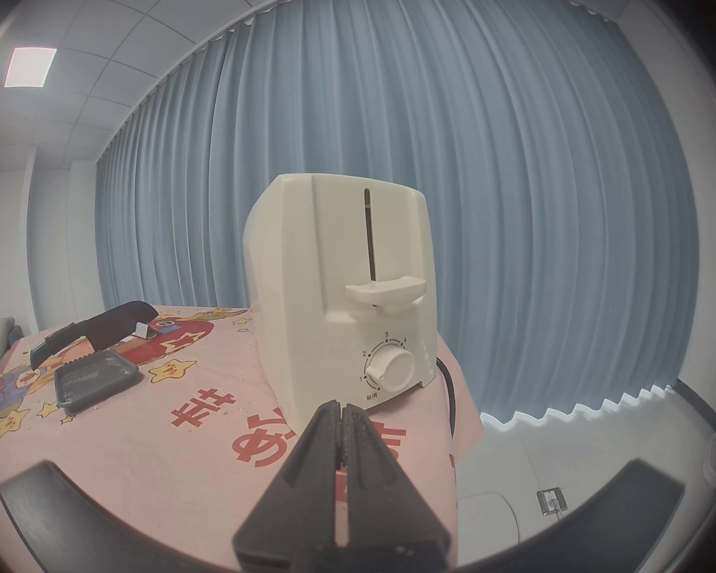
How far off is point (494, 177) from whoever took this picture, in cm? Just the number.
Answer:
63.5
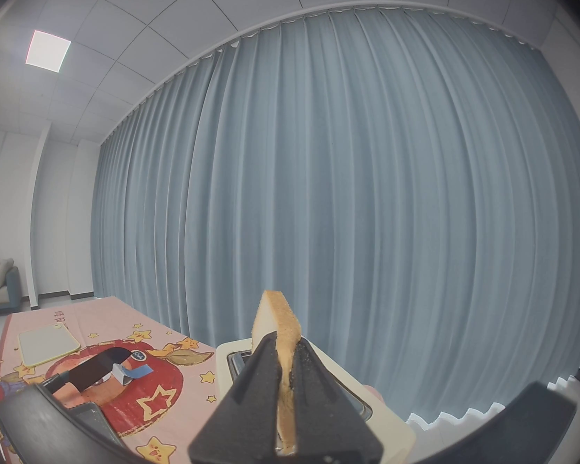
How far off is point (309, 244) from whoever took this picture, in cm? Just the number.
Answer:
76.3
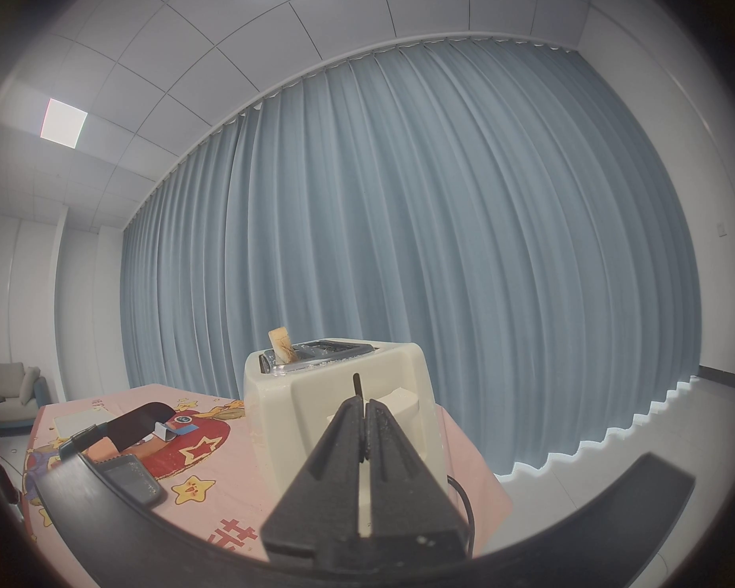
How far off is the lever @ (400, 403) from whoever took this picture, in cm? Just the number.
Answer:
11.5
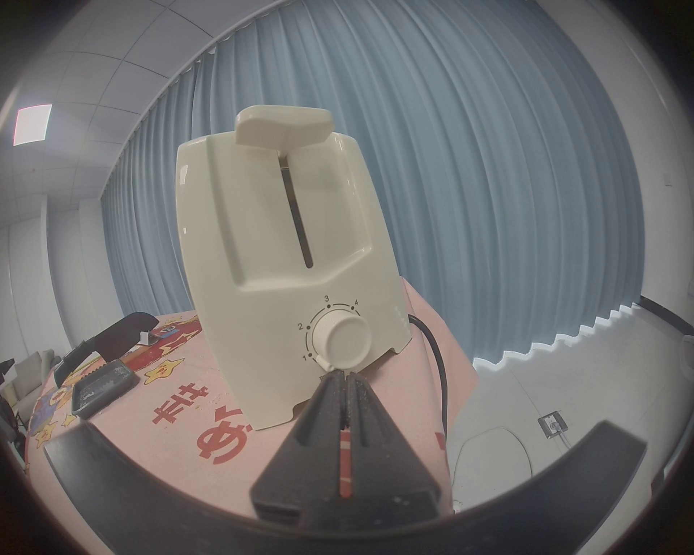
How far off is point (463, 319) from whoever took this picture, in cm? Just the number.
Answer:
86.5
